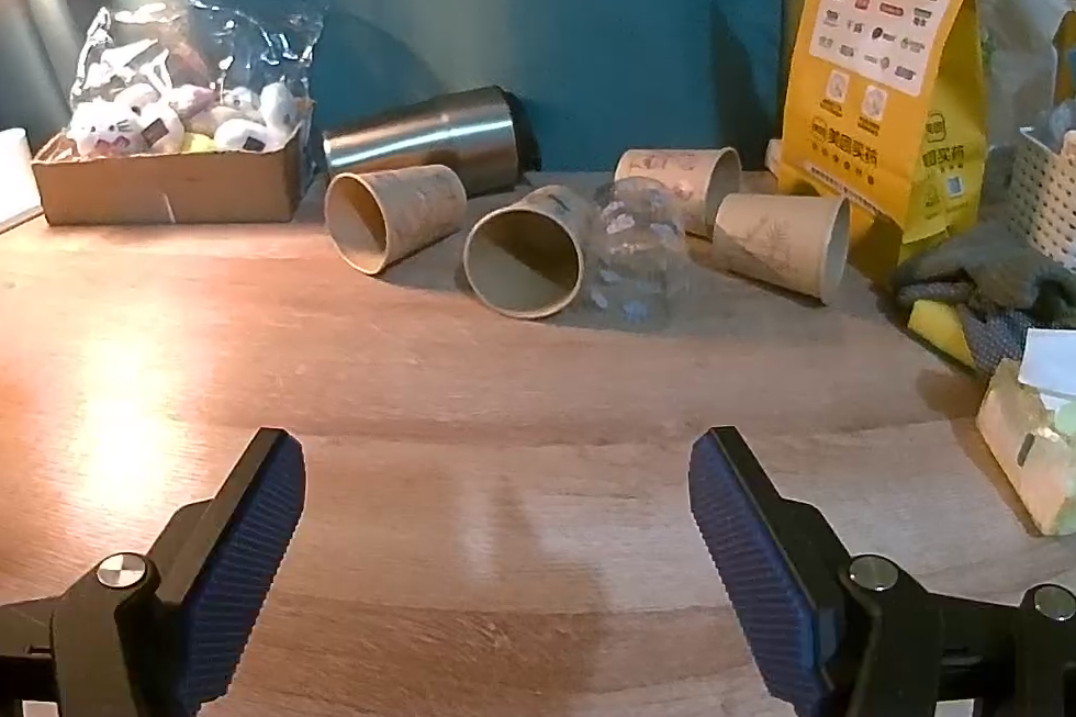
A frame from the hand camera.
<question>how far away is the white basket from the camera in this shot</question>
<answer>13.3 in</answer>
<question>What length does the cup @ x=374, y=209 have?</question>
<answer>3.9 in</answer>
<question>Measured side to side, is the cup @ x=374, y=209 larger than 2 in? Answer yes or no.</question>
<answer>yes</answer>
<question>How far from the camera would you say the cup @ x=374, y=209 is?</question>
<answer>18.9 in</answer>
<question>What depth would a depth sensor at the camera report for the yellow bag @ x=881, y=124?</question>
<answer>15.1 in</answer>
